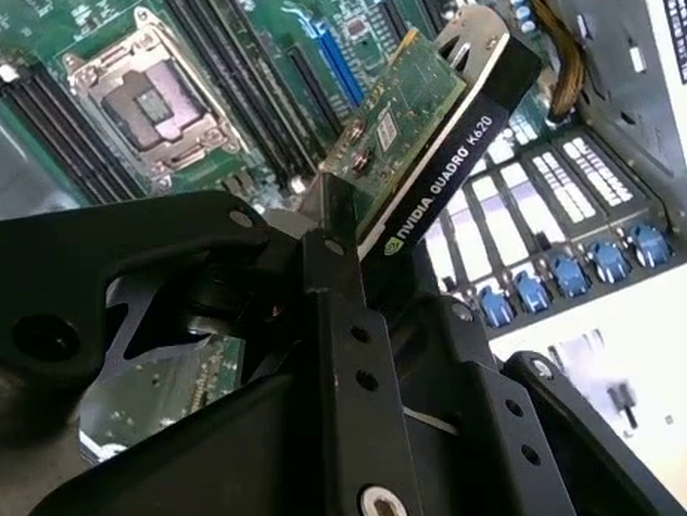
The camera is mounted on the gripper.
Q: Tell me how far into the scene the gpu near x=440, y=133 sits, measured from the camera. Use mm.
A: 121 mm, roughly.
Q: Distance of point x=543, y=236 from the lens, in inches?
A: 12.4 in.
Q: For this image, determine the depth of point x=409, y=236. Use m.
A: The depth is 0.130 m.
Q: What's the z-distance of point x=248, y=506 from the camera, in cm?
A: Close to 6.5 cm.
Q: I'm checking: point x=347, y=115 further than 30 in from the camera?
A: no
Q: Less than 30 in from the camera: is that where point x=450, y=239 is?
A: yes
